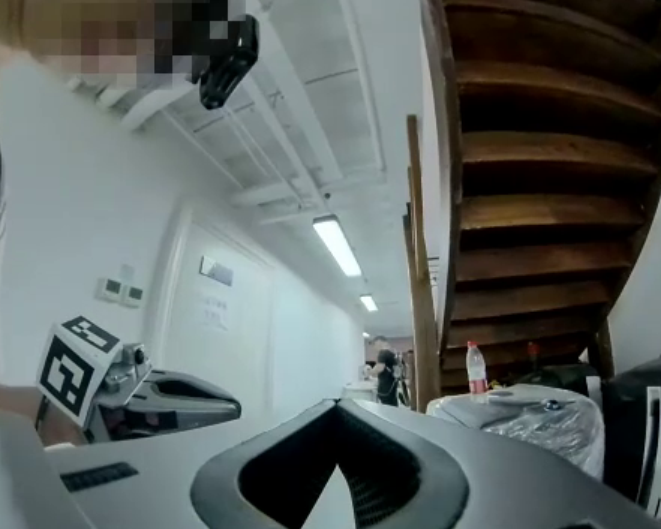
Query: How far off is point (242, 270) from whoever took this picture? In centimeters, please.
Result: Point (242, 270) sits about 162.2 centimeters away.
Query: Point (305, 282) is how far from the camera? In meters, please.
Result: I'd estimate 2.650 meters.
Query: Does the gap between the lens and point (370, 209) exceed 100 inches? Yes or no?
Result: no
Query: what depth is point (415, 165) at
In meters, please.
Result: That's 1.110 meters.
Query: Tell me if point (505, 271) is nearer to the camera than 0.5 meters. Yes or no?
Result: no
